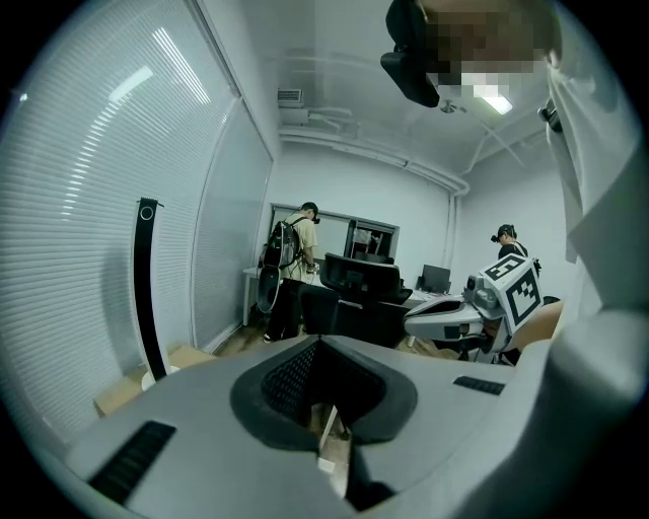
Question: Say the depth of the spot at (402,255). Answer in a sentence.
Answer: The camera is separated from the spot at (402,255) by 2.48 m.

Question: For this image, determine the depth of the dark office chair at (357,275). Answer in a sentence.
Answer: The range from the camera to the dark office chair at (357,275) is 0.51 m.

